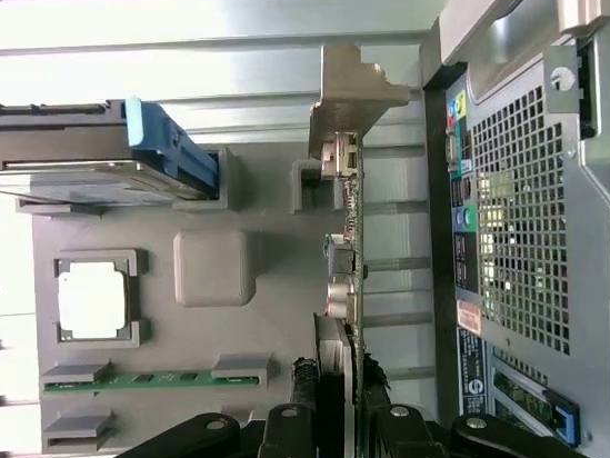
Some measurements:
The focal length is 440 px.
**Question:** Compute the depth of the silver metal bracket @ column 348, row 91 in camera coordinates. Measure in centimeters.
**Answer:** 12.0 centimeters

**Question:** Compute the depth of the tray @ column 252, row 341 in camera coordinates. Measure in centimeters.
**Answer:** 30.5 centimeters

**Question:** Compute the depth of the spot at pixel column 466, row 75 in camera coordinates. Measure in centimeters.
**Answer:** 26.2 centimeters

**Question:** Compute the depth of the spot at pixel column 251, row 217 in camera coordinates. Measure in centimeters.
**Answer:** 30.7 centimeters

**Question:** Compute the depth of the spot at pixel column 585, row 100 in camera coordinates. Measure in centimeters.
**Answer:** 16.0 centimeters

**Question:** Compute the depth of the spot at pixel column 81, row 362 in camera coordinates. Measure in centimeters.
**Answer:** 30.0 centimeters

